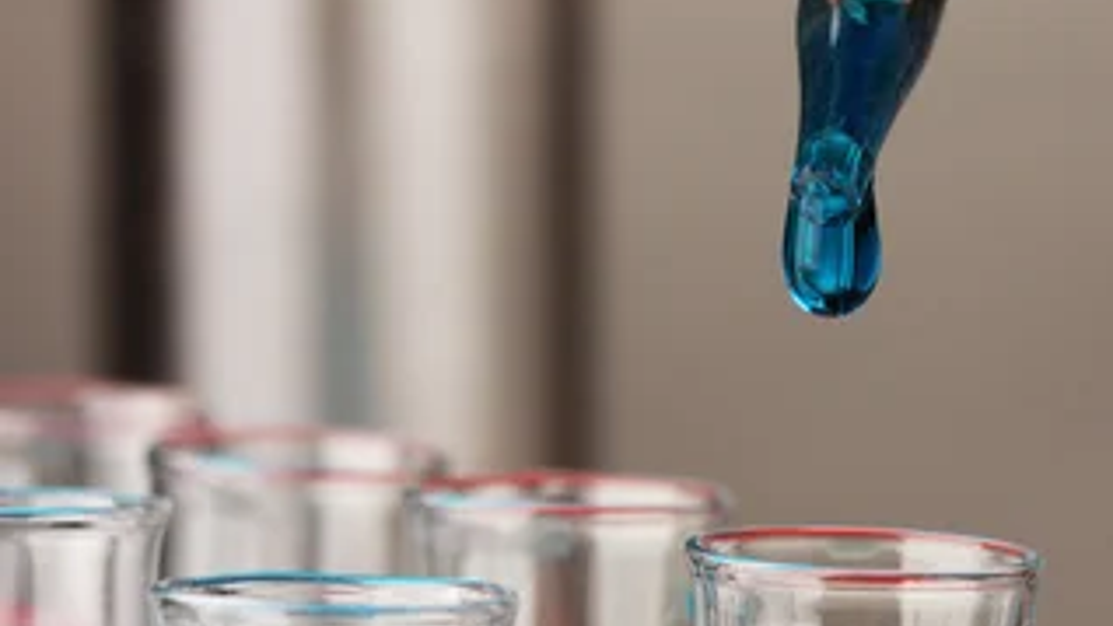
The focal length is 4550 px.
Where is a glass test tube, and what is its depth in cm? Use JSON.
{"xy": [288, 498], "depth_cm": 27.2}
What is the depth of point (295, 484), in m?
0.272
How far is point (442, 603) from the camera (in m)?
0.233
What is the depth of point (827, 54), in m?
0.235
